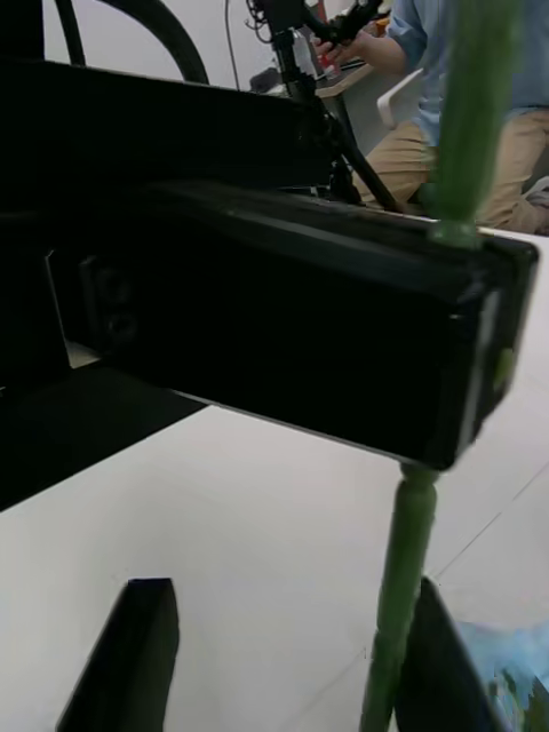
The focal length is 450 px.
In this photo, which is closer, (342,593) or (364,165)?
(342,593)

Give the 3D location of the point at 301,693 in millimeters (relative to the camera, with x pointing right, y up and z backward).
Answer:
(21, -208, -284)

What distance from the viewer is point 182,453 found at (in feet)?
1.624

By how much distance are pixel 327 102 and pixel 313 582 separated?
189.4cm

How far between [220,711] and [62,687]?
0.148 m

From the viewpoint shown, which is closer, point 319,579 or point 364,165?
point 319,579

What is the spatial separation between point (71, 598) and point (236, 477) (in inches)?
7.41

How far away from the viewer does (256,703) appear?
29.0cm

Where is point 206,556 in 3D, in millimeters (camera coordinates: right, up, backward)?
(-54, -164, -388)

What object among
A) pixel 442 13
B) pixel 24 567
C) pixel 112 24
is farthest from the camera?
pixel 112 24

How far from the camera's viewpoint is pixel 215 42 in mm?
2178

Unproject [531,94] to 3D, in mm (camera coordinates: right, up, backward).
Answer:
(615, 640, -1041)

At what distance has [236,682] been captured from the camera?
0.305 meters

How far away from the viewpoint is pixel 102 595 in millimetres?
404

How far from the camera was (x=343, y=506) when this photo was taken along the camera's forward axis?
1.203 ft

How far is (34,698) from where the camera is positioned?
1.178 feet

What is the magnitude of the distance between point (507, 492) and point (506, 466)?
0.022 metres

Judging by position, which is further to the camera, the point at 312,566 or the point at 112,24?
the point at 112,24

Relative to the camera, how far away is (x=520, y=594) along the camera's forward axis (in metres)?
0.272

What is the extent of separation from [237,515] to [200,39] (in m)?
2.463

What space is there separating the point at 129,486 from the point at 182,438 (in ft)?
0.250

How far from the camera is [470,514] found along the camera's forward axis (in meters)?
0.319

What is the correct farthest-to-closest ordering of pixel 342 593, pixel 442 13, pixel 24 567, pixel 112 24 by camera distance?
pixel 112 24, pixel 442 13, pixel 24 567, pixel 342 593
